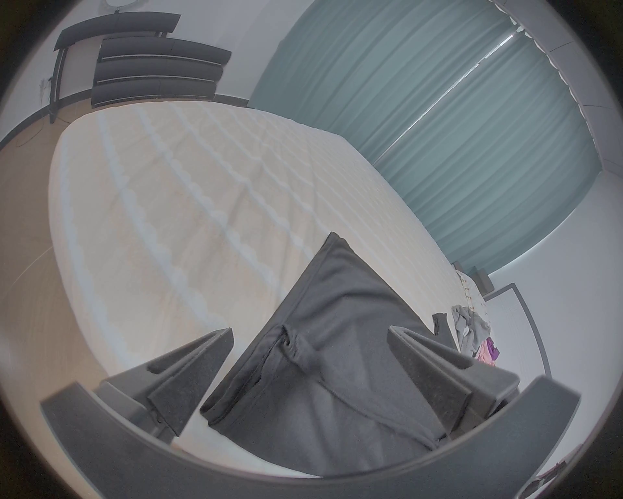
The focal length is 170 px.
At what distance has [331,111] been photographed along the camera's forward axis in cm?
132.9

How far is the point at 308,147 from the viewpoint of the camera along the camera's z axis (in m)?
0.513

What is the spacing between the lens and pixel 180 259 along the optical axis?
5.42 inches

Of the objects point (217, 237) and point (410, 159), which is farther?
point (410, 159)

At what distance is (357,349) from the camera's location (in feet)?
0.648

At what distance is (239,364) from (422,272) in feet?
2.057

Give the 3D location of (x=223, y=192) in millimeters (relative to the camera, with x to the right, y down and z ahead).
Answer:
(-117, -78, 208)

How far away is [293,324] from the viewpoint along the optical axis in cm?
17.3

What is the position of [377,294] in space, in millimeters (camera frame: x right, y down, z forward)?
(119, 77, 276)

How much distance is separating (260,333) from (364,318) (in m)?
0.152

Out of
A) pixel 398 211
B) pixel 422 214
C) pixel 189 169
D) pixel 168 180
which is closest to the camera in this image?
pixel 168 180

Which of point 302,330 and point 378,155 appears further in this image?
point 378,155

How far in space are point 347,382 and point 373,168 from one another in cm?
127.4

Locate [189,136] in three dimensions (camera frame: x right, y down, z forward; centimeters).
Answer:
(-20.9, -19.7, 21.8)

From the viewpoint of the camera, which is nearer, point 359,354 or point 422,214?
point 359,354

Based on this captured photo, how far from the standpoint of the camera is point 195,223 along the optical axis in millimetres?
164

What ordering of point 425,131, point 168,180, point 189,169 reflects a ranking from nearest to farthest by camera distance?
1. point 168,180
2. point 189,169
3. point 425,131

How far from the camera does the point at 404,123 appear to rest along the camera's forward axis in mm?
1101

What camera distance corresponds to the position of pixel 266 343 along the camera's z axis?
14.8 centimetres

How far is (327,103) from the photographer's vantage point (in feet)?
4.279

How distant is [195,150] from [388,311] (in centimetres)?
42.2

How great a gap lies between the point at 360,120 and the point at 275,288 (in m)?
1.697

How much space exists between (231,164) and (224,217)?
11.9 centimetres
